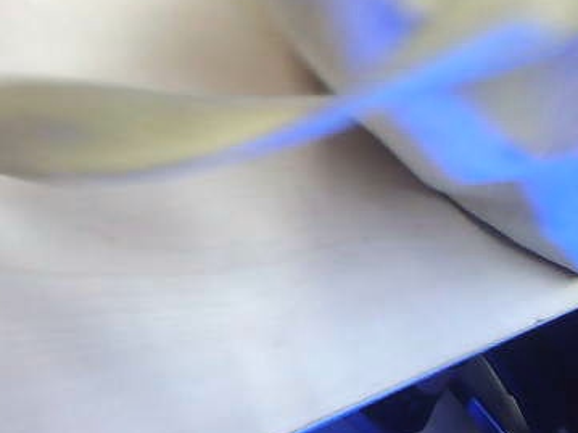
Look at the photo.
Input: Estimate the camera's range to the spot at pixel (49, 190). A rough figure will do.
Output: approximately 266 mm
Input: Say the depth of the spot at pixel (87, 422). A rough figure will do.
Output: approximately 232 mm
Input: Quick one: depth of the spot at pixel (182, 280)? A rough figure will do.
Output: approximately 280 mm
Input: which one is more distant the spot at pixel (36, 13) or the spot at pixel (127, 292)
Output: the spot at pixel (36, 13)
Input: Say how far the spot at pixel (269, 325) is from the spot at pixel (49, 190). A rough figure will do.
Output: approximately 97 mm
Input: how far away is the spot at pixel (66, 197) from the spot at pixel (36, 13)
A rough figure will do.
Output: approximately 88 mm
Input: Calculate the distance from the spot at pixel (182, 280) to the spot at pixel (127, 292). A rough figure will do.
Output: approximately 23 mm
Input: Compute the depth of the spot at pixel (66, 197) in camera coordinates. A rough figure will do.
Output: approximately 269 mm
